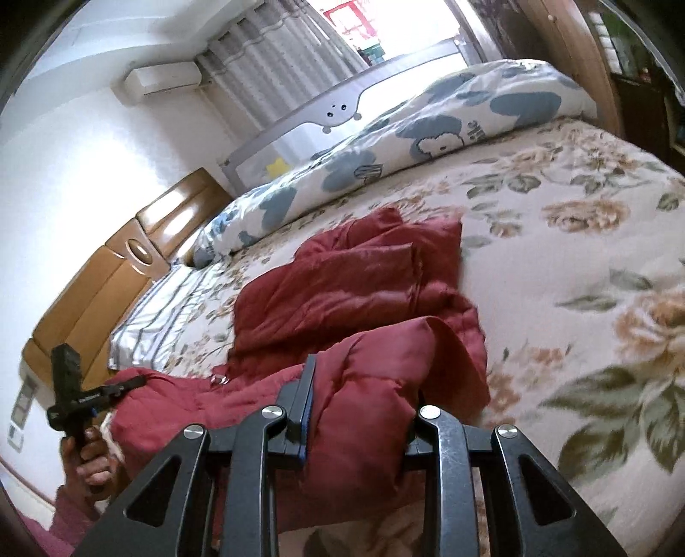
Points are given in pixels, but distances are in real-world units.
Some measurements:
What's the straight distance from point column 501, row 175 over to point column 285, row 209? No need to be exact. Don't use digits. Eighty-one centimetres
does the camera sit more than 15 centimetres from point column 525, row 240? Yes
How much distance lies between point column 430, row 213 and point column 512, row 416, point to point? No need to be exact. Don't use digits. Forty-six centimetres
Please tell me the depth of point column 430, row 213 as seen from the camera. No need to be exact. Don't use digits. Fifty-four centimetres
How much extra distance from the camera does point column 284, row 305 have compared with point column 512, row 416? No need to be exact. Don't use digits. Twenty-four centimetres
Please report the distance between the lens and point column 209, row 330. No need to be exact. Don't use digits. Seventy-four centimetres
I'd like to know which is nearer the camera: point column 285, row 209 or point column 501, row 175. Point column 501, row 175
